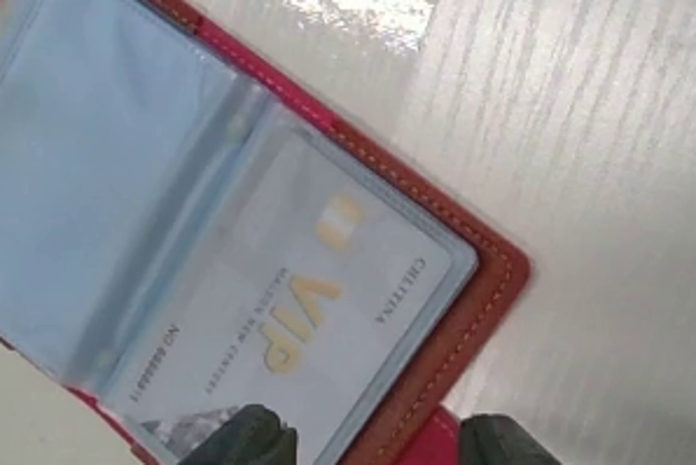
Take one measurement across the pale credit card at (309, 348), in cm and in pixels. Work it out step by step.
Real size ≈ 5.8 cm
Edge pixels: (191, 262), (380, 399)
Size in the image = √((380 - 191)² + (399 - 262)²) = 233 px
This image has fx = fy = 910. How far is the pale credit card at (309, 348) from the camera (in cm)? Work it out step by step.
Distance = focal length · real size / size in the image = 910 · 5.8 / 233 = 22.7 cm
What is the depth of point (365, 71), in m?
0.213
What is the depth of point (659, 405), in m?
0.204
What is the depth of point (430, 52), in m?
0.208
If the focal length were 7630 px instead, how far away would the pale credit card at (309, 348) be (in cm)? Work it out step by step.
Distance = focal length · real size / size in the image = 7630 · 5.8 / 233 = 189.9 cm
